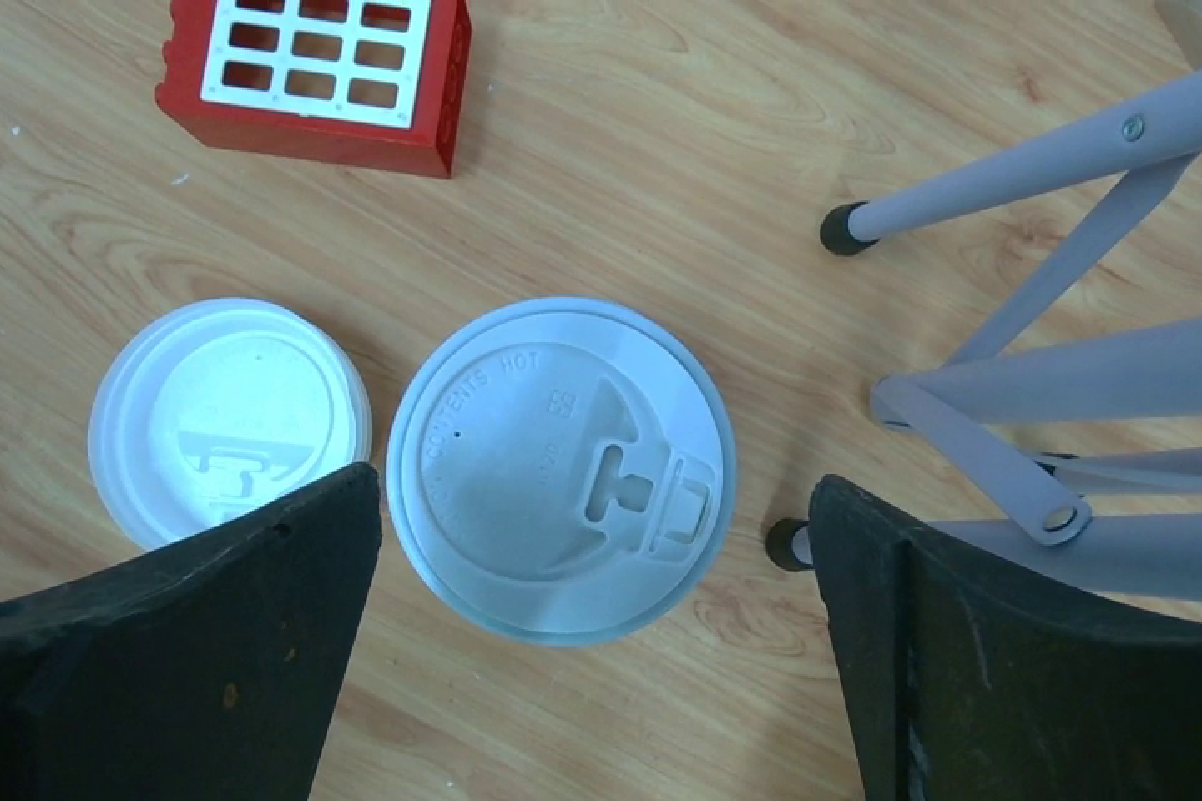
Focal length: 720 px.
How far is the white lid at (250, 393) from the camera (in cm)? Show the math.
Real size ~ 9.4 cm
Edges: (90, 465), (343, 352)
Apparent size = sqrt((343 - 90)**2 + (465 - 352)**2) = 277 px
Depth = focal length * real size / apparent size = 720 * 9.4 / 277 = 24.4 cm
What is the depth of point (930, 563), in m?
0.092
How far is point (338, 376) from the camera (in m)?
0.246
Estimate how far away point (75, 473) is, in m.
0.266
